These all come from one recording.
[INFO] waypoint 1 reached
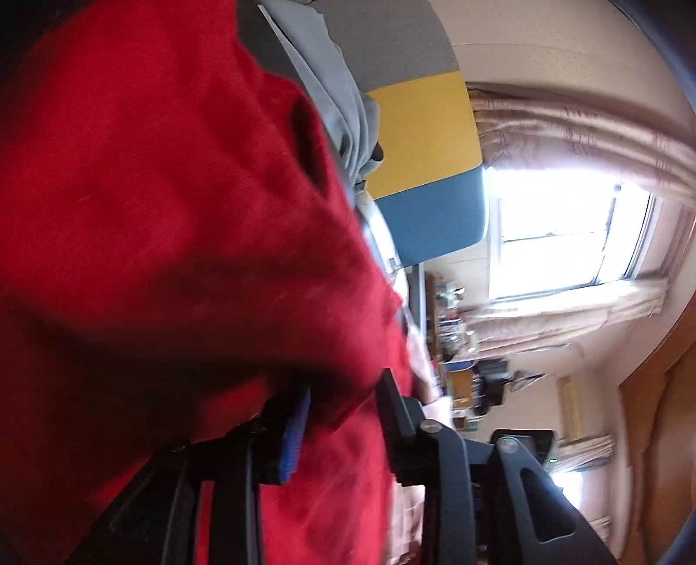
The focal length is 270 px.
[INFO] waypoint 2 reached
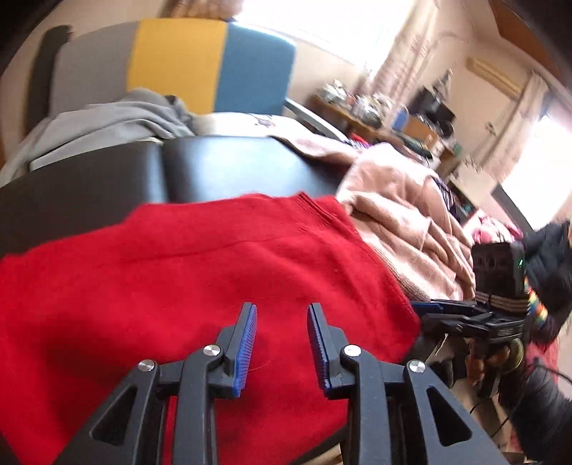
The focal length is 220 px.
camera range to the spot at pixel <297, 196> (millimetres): 300
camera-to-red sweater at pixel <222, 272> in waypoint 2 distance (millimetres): 188
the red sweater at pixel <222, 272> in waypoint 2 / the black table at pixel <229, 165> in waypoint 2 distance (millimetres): 253
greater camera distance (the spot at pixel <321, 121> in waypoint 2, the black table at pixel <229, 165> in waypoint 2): spot at pixel <321, 121> in waypoint 2
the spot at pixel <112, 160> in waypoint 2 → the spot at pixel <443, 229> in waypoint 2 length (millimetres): 718
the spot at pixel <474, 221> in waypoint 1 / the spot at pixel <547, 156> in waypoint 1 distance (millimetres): 461
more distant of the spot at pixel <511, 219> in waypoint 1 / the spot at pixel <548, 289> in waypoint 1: spot at pixel <548, 289> in waypoint 1
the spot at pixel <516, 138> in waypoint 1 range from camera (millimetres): 746
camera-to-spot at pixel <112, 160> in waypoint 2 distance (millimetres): 289
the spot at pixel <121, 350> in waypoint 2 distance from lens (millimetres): 111
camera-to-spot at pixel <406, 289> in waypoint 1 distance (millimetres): 1035
